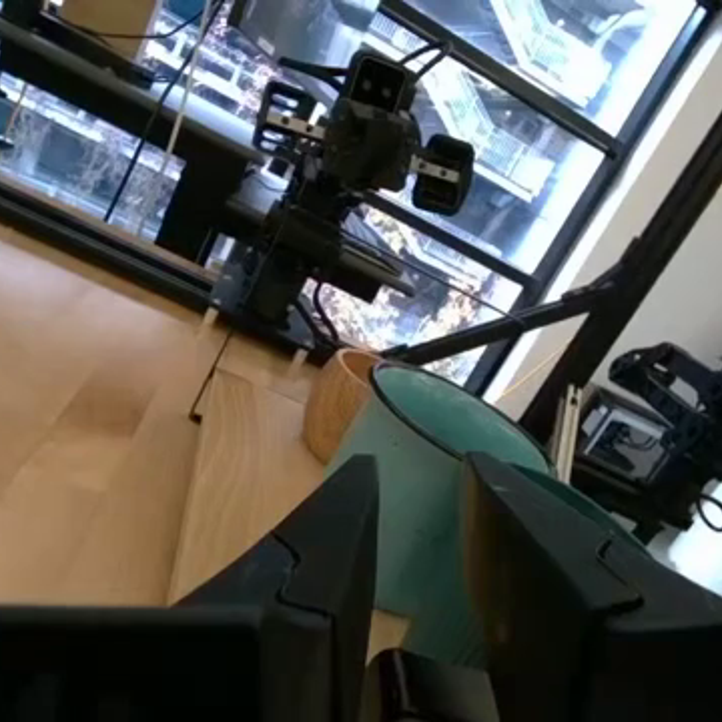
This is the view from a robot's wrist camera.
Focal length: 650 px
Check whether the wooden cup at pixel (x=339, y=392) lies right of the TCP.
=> no
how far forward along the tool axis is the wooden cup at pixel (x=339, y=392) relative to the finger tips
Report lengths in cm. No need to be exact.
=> 31 cm.
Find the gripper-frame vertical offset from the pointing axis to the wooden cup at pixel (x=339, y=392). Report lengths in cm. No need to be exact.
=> 11 cm down.
